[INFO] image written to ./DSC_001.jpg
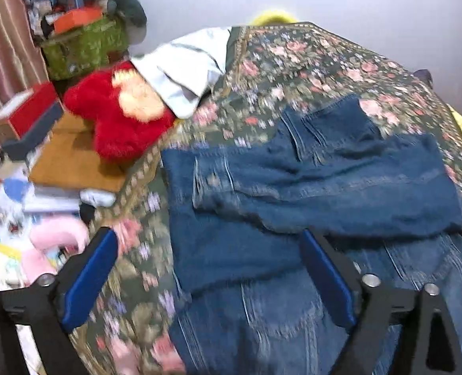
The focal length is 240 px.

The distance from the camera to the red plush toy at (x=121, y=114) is 420 millimetres.
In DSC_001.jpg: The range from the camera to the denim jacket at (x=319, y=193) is 328 millimetres.
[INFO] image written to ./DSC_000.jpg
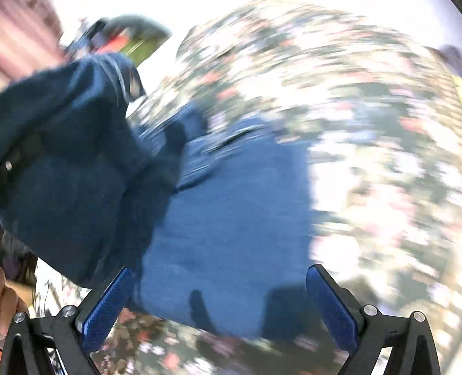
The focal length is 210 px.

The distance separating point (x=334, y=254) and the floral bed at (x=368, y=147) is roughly 115 millimetres.
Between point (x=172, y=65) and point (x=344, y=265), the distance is 576 millimetres.
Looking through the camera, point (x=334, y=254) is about 165 millimetres away.
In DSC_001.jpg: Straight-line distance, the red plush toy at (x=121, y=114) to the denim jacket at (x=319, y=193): 379 millimetres.
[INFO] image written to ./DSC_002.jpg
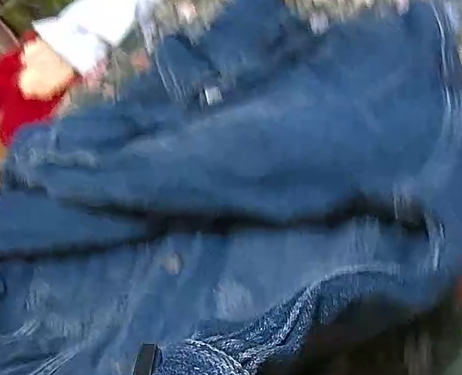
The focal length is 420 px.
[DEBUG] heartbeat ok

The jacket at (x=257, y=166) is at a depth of 306 millimetres.
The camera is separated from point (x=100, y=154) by 429 millimetres.
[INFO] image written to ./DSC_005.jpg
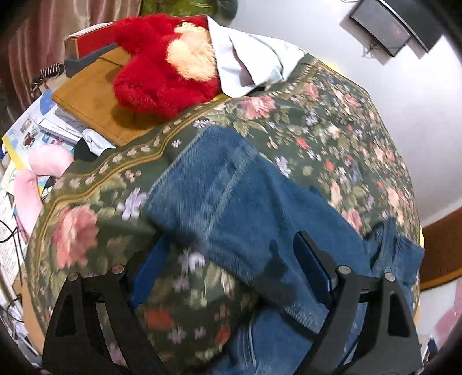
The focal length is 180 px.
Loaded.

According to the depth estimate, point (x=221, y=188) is 124 millimetres from the camera.
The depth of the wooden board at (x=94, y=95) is 235 millimetres.
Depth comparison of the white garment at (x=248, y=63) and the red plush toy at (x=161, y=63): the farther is the white garment.
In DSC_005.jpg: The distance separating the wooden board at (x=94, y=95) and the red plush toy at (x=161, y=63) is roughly 165 millimetres.
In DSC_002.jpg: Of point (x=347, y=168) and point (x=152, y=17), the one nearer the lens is point (x=347, y=168).
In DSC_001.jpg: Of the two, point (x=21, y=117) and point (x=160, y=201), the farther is point (x=21, y=117).
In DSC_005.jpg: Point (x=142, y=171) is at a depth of 145 millimetres.
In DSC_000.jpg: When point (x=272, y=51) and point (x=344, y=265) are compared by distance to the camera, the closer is point (x=344, y=265).
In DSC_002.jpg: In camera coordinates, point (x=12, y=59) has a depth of 707 millimetres.
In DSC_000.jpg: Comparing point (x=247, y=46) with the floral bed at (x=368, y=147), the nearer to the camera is the floral bed at (x=368, y=147).
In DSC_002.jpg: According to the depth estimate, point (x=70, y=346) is 326 millimetres from the camera.
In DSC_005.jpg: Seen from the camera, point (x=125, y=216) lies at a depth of 114 millimetres.
